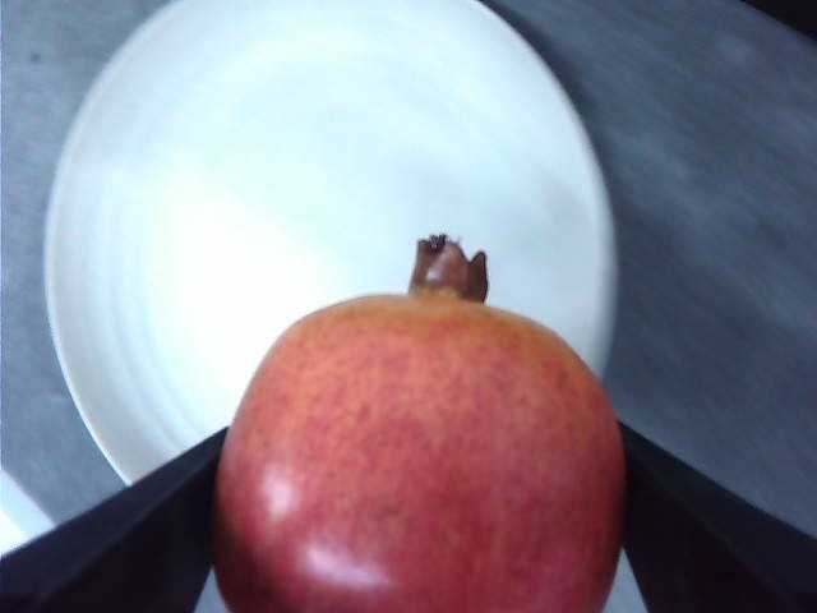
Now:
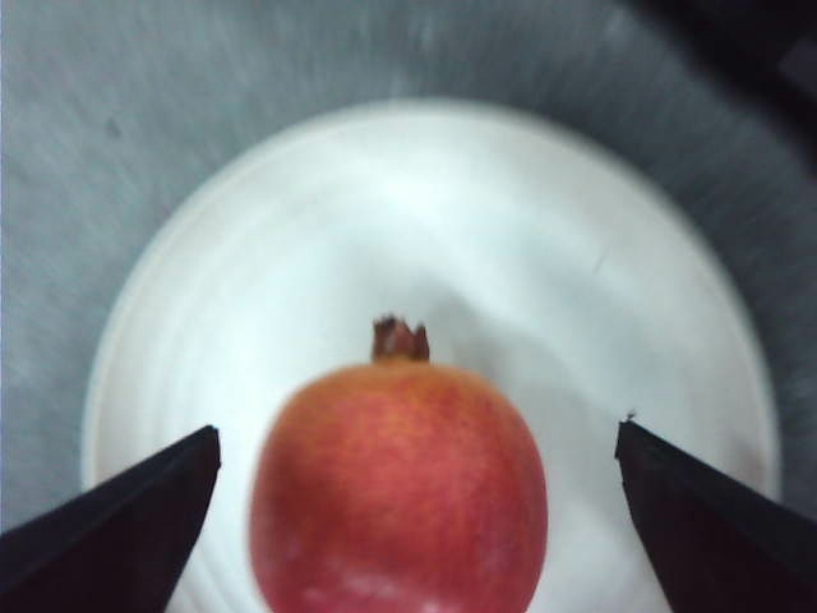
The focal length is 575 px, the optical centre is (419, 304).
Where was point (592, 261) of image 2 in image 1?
[454, 94]
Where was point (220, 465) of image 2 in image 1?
on the gripper
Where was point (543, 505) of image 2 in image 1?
moved
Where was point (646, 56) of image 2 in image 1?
out of view
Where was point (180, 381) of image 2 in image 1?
[132, 264]
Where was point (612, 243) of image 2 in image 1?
[467, 74]
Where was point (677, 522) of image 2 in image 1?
on the gripper
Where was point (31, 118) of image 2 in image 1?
out of view
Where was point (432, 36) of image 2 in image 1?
out of view
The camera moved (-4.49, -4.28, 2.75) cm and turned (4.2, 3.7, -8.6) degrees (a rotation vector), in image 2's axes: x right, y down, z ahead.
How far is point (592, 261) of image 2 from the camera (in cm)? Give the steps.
Same point in image 1: (454, 94)
Lens distortion: small
With the camera's turn undone = (454, 94) rotated by (-4.2, -3.7, 8.6) degrees = (444, 146)
Parallax in x = 444 - 592 = -148 px
Pixels from centre = 444 - 419 = 25 px
Depth = (focal length * move right - pixels from centre * move ahead) / parallax = (575 * (-4.49) - 25 * 2.75) / (-148) = (-2581.75 - 68.75) / (-148) = -2650.5 / (-148) = 17.9 cm
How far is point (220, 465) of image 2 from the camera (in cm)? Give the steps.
Same point in image 1: it moves with the camera, so can't triangulate
Depth by eye: about 11.7 cm
